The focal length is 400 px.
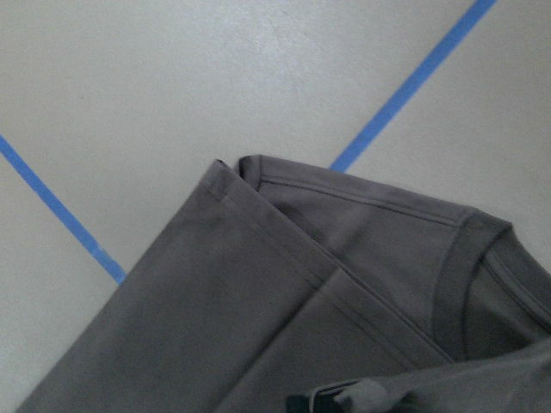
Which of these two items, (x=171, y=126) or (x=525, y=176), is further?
(x=171, y=126)

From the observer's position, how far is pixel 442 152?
249mm

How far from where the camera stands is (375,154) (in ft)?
0.844

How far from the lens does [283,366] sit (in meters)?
0.256

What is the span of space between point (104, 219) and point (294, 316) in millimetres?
156

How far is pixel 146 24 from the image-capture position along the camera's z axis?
0.995 ft

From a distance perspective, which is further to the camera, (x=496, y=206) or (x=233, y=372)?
(x=233, y=372)

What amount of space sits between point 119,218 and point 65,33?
0.159 metres

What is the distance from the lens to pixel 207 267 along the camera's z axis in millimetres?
274

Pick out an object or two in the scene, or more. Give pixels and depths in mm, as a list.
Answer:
- ribbed collar (461, 284): 239 mm

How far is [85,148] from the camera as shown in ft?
1.000

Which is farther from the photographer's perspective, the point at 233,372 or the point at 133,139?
the point at 133,139

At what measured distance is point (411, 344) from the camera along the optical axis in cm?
24.2

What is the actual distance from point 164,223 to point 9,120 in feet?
0.541

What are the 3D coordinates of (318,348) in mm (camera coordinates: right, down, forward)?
(27, 91, 253)

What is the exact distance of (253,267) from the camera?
267 mm

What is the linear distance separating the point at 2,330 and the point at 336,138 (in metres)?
0.290

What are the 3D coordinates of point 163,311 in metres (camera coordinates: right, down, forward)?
(-0.079, 0.074, 0.277)
